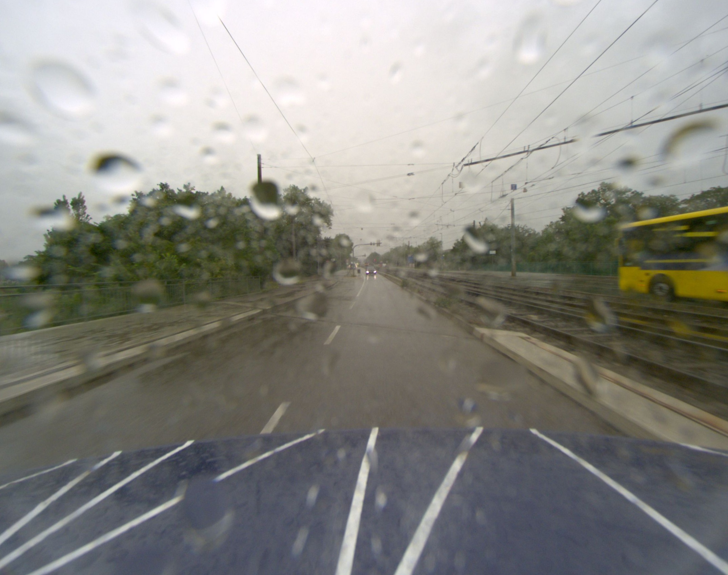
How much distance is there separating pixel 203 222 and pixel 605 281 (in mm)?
31080

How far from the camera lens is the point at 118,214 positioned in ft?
74.1

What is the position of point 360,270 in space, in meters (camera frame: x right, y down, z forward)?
(-0.55, -3.15, 55.20)

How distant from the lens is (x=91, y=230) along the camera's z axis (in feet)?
68.5

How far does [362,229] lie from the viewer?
52.4 m

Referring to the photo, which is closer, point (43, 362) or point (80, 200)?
point (43, 362)

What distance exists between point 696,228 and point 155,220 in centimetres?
2972

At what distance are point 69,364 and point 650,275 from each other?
55.0 feet

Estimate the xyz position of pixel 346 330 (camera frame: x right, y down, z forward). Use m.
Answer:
(-0.48, 1.21, 8.83)

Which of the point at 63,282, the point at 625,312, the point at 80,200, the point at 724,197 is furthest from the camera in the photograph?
the point at 724,197

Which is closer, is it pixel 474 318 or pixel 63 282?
pixel 474 318

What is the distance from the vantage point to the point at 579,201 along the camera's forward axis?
4957 centimetres

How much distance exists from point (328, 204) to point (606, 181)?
4978cm

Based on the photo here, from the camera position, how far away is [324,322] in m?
10.4

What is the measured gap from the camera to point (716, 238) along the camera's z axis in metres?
8.58

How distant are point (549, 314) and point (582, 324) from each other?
127 cm

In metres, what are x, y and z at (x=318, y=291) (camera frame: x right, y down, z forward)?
(-3.32, 0.28, 23.07)

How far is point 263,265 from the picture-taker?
2403 cm

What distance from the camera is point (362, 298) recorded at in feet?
58.4

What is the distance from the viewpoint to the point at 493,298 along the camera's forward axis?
48.3 ft

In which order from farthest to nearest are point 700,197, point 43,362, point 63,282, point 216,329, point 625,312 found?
1. point 700,197
2. point 63,282
3. point 625,312
4. point 216,329
5. point 43,362

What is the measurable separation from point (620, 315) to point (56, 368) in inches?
530
